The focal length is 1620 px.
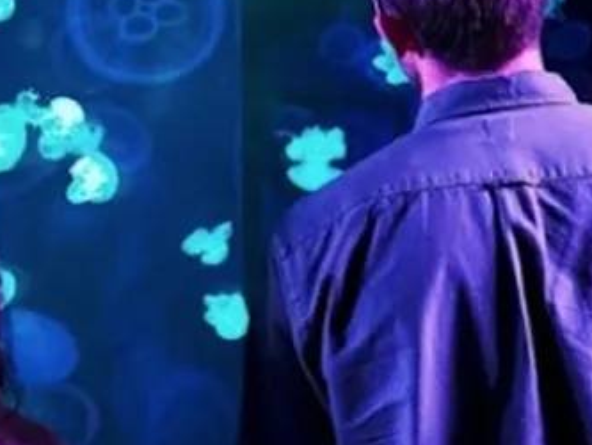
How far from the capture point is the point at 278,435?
5.96 ft

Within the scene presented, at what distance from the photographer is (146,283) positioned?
2890 millimetres

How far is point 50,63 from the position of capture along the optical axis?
2838mm

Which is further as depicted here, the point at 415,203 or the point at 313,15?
the point at 313,15

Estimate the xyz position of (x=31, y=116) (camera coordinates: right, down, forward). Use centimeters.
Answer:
(-47, -19, 285)

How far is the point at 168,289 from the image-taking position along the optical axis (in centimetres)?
289

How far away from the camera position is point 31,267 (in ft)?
9.46

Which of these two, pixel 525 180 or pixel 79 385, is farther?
pixel 79 385

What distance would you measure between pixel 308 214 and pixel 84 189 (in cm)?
116

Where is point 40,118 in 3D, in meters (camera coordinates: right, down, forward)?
(-0.45, -0.18, 2.84)

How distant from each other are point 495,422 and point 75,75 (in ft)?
4.30

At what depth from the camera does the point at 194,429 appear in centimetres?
291

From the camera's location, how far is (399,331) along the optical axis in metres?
1.73

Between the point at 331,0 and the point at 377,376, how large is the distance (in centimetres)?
123

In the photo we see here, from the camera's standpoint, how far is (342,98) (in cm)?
286

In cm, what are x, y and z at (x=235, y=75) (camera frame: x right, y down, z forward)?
(-11, -26, 286)

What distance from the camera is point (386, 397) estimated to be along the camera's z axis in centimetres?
174

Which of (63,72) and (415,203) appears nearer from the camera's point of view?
(415,203)

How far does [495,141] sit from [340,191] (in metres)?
0.18

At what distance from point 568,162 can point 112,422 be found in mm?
1393

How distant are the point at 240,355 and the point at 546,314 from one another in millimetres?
1250
